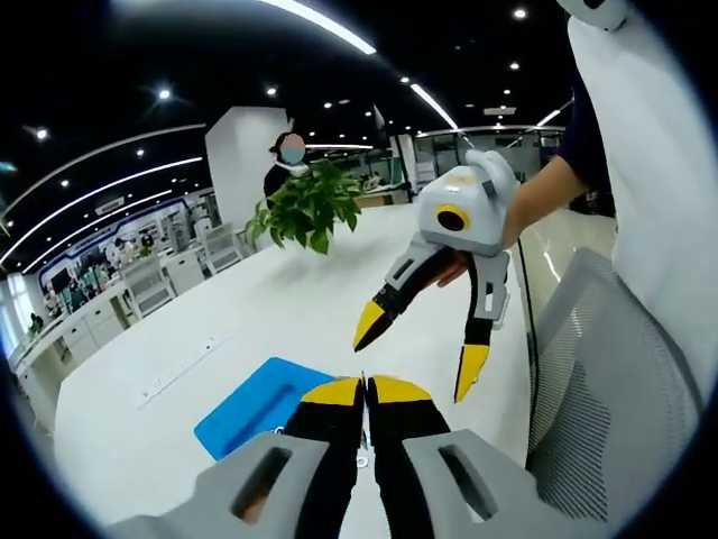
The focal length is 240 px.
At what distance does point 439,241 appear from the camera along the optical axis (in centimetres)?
21.3

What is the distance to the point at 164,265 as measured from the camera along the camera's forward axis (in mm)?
1862

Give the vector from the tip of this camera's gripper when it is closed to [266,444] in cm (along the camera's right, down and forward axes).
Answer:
(-3.1, -0.9, -6.6)

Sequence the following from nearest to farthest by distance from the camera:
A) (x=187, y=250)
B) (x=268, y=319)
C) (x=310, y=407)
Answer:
(x=310, y=407)
(x=268, y=319)
(x=187, y=250)

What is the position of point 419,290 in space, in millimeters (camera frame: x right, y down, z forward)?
(55, 19, 231)

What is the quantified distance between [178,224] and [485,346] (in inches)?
146.01

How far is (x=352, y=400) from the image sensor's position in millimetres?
87

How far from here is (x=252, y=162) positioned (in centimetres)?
283.7

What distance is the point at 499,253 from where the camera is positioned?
185 millimetres

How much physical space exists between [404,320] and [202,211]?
6.060 m

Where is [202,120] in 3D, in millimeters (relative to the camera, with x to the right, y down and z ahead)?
(-2526, -2355, 2496)

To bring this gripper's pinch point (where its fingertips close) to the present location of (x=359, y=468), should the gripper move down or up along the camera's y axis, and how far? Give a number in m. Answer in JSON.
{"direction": "down", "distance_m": 0.148}

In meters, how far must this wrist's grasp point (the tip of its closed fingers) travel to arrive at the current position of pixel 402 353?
0.249

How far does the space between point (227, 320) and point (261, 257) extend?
613 millimetres

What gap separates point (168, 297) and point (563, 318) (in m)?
2.759

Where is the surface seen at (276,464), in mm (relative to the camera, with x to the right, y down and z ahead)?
(-25, 55, 47)

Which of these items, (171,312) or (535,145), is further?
(535,145)

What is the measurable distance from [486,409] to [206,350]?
533 millimetres

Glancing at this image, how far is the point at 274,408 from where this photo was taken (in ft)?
0.895

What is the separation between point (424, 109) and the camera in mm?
4358

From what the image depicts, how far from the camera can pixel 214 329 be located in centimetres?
50.6

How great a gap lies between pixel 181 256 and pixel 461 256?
2.784 metres

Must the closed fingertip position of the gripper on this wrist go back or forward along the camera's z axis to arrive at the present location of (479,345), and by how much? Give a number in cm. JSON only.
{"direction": "forward", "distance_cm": 5.0}

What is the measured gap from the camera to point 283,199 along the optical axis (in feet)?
2.226

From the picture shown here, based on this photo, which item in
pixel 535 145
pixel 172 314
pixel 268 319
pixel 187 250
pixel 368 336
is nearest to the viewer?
pixel 368 336

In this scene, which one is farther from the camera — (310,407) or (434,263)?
(434,263)

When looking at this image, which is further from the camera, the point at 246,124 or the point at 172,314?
the point at 246,124
